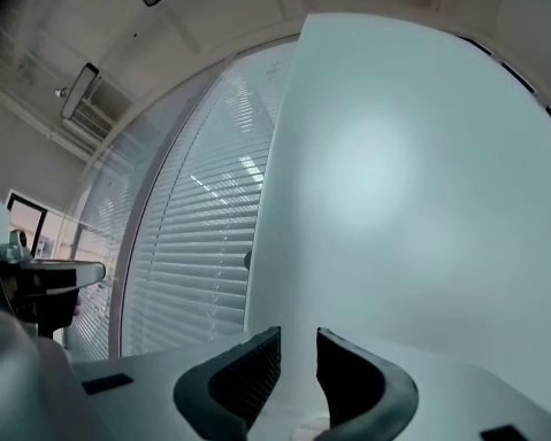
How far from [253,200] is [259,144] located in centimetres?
14.4

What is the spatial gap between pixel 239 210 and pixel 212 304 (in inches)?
6.78

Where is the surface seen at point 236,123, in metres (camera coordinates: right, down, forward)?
(-0.110, -0.264, 0.450)

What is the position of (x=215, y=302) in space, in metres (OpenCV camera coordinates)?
(-0.104, 0.136, 0.270)

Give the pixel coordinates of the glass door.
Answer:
[429,199]

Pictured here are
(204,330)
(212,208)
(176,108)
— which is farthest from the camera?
(176,108)

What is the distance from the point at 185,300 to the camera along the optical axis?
296mm

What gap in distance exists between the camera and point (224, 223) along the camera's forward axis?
0.323 m

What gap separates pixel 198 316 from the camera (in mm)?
274

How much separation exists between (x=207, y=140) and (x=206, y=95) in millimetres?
369

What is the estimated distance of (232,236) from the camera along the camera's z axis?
0.999 ft

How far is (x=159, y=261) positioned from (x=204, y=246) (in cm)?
14.4

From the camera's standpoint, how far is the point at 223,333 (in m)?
0.244

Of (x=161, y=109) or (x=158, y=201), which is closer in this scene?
(x=158, y=201)

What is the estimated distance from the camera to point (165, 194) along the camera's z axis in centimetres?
45.0

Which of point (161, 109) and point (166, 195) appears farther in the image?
point (161, 109)

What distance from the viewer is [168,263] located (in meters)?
0.348

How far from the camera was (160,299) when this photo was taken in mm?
323
